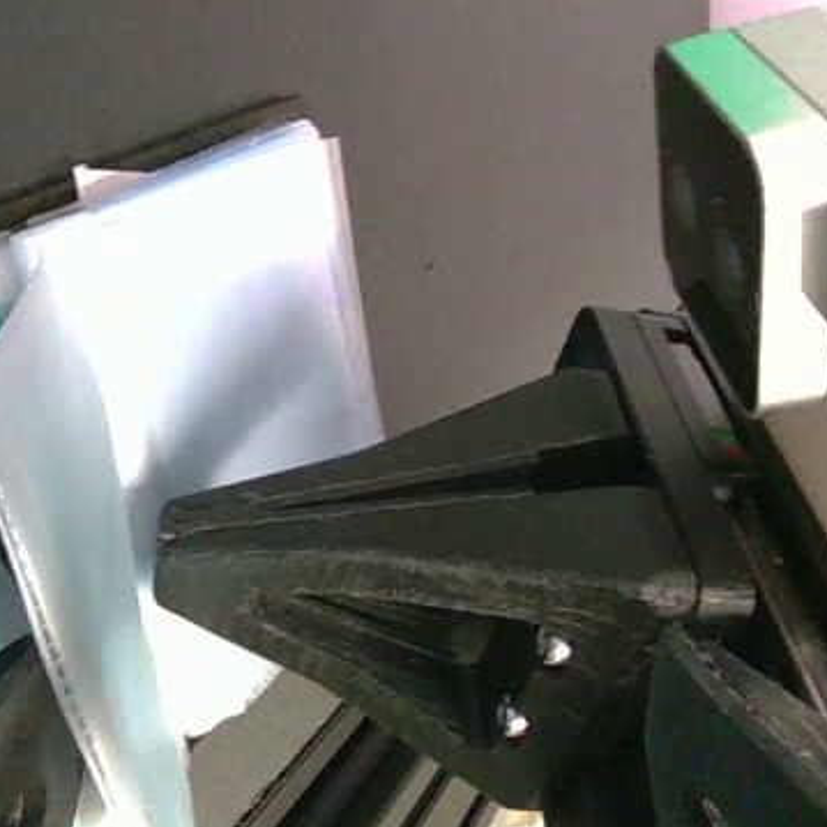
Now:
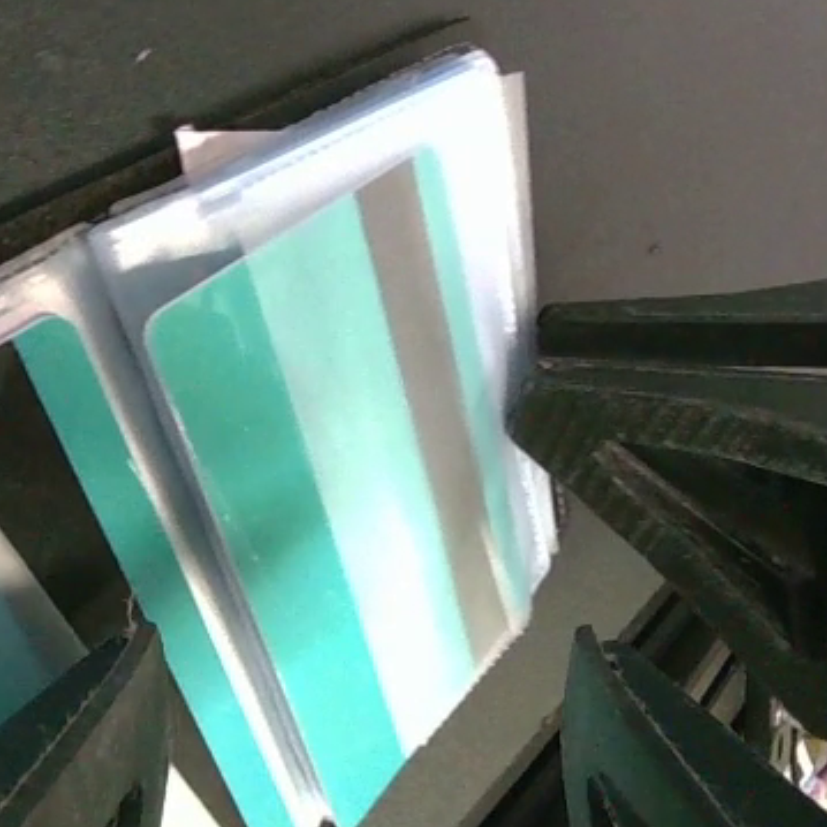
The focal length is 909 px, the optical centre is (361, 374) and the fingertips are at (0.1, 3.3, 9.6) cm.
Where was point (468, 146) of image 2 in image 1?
[295, 195]
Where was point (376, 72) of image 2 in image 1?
[225, 133]
